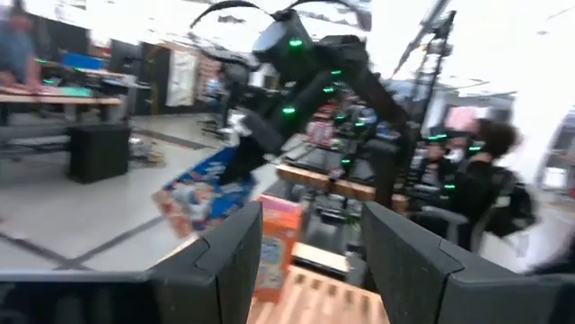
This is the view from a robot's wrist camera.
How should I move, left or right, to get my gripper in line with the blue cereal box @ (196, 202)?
Looks like left.

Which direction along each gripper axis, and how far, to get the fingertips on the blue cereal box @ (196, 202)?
Move 0.138 m to the left, 0.128 m down and 0.257 m forward.

